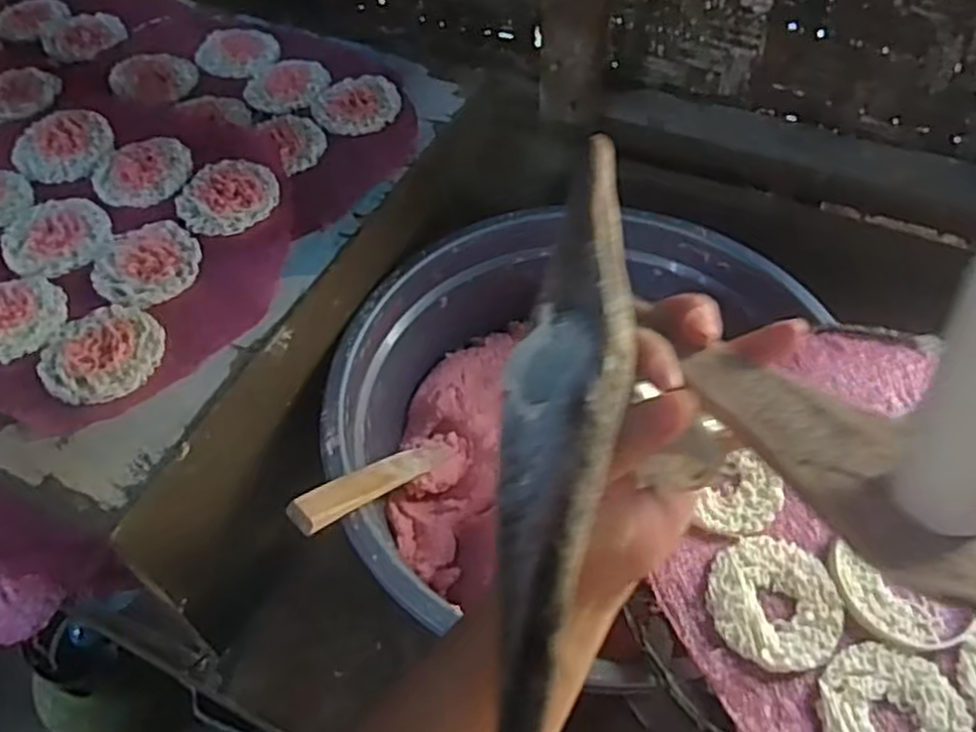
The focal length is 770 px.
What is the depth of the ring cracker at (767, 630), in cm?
47.2
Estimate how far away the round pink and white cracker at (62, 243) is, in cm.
61.1
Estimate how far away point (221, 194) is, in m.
0.621
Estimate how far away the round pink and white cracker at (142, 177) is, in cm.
64.5
